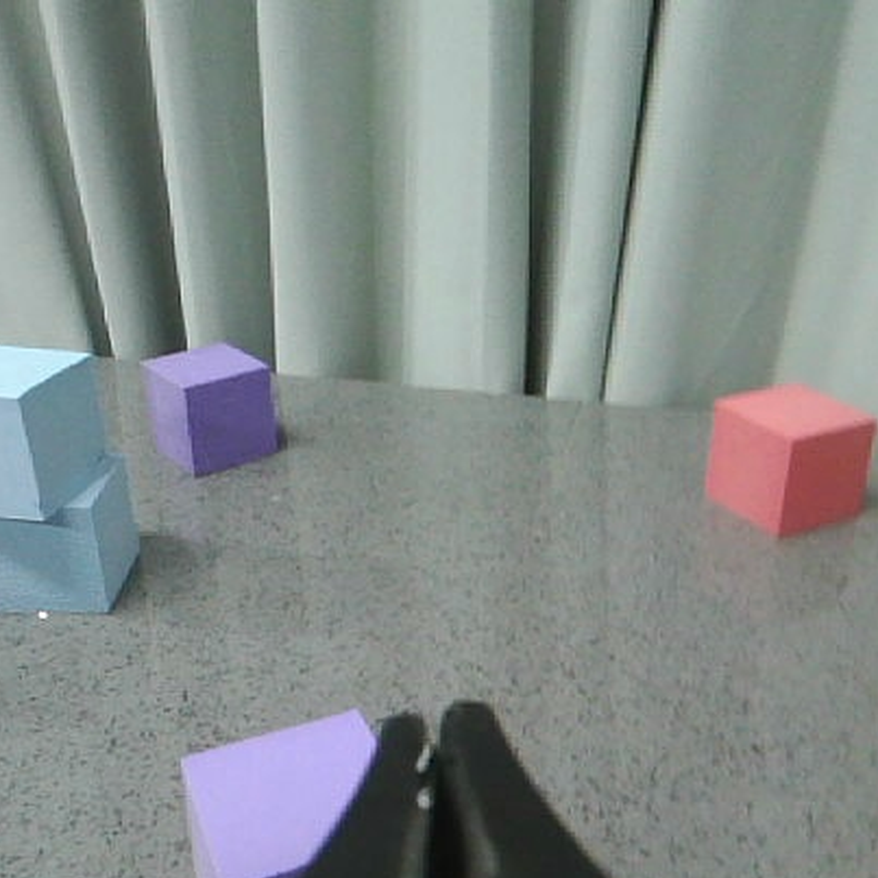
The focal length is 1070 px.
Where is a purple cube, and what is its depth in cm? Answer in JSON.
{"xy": [210, 393], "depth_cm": 65.2}
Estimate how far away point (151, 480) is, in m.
0.67
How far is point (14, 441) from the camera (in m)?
0.47
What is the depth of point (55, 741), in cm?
44.6
